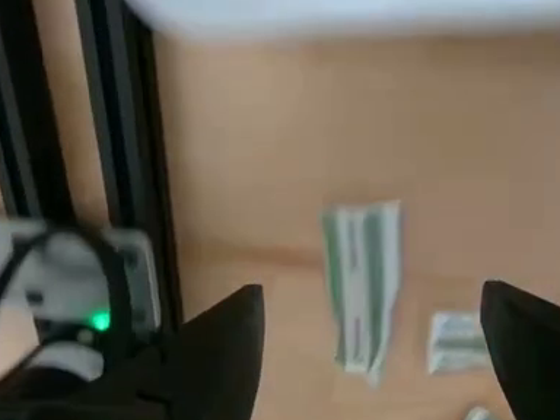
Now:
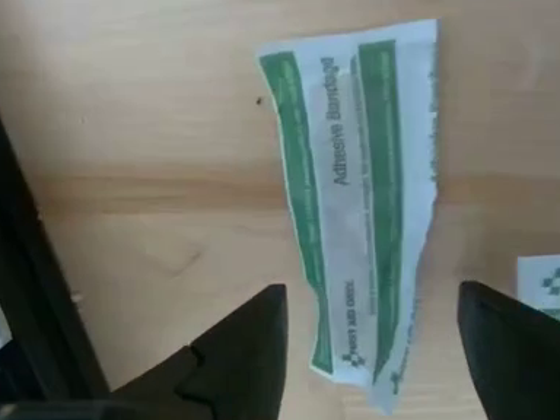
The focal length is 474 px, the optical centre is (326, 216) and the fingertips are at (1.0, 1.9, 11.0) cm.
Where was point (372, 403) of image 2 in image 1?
[363, 384]
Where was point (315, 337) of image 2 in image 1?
[337, 344]
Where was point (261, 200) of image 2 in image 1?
[312, 267]
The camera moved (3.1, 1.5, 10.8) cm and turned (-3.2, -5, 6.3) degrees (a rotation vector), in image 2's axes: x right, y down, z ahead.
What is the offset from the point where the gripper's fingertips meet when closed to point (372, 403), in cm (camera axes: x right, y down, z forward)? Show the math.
Same point in image 1: (363, 384)
Lens distortion: small
Corrected for the turn = (363, 384) rotated by (3.2, 5, -6.3) degrees = (421, 349)
Parallax in y = 349 - 403 = -54 px
Pixels from centre = 349 - 216 = 133 px
Depth = (focal length · move down - pixels from centre · move ahead) / parallax = (474 · 1.5 - 133 · 10.8) / (-54) = (711 - 1436.4) / (-54) = -725.4 / (-54) = 13.4 cm
Right of the camera = (x - centre x) · depth / focal length = (372 - 326) · 13.4 / 474 = 1.3 cm
Down from the camera = (y - centre y) · depth / focal length = (403 - 216) · 13.4 / 474 = 5.3 cm
From the fingertips = (right, down, depth) - fingertips = (1.3, 5.3, 13.4) - (1.0, 1.9, 11.0) = (0.3, 3.4, 2.4) cm
Between the fingers? no
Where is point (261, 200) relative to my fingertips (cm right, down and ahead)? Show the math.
Same point in image 1: (312, 267)
Lens distortion: small
Corrected for the turn = (312, 267) rotated by (3.2, 5, -6.3) degrees = (358, 239)
Parallax in x = 358 - 261 = 97 px
Pixels from centre = 358 - 326 = 32 px
Depth = (focal length · move right - pixels from centre · move ahead) / parallax = (474 · 3.1 - 32 · 10.8) / 97 = (1469.4 - 345.6) / 97 = 1123.8 / 97 = 11.6 cm
Right of the camera = (x - centre x) · depth / focal length = (261 - 326) · 11.6 / 474 = -1.6 cm
Down from the camera = (y - centre y) · depth / focal length = (200 - 216) · 11.6 / 474 = -0.4 cm
From the fingertips = (right, down, depth) - fingertips = (-1.6, -0.4, 11.6) - (1.0, 1.9, 11.0) = (-2.6, -2.3, 0.6) cm
Between the fingers? no
